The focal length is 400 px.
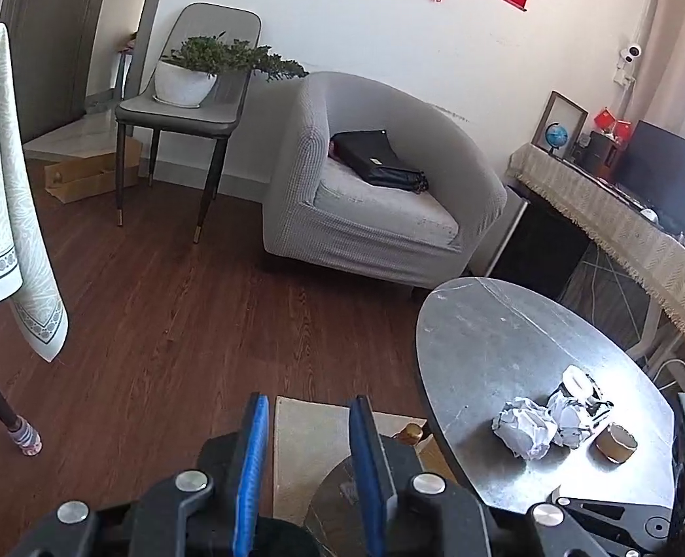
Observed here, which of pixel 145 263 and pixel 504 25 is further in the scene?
pixel 504 25

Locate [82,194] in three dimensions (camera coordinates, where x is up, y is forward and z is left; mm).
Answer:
(353, 1336, 1025)

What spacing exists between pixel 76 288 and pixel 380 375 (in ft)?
2.958

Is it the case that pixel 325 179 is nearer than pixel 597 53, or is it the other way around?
pixel 325 179

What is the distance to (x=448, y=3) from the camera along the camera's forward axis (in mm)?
1367

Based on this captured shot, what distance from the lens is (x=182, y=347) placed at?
93.4cm

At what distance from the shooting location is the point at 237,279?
124.7cm

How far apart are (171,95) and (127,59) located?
7.127ft

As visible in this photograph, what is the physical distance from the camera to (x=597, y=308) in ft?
5.346

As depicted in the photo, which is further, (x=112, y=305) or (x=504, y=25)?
(x=504, y=25)

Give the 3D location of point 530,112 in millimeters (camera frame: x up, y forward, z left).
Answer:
(790, 1649, -904)

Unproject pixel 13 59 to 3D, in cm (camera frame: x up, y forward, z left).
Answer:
(116.4, 128.5, 161.3)

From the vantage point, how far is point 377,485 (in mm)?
78

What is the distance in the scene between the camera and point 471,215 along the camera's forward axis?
4.131ft

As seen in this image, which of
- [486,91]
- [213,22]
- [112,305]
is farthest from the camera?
[486,91]

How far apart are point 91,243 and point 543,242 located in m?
1.826

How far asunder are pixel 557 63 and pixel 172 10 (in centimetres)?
171.7

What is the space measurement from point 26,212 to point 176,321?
69.3 centimetres

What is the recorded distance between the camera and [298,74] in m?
1.342

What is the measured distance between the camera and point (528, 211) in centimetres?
161.3

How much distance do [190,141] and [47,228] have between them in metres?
0.727

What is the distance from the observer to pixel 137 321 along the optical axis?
0.948 m

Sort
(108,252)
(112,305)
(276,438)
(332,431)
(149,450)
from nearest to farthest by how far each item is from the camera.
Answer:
1. (149,450)
2. (276,438)
3. (332,431)
4. (112,305)
5. (108,252)
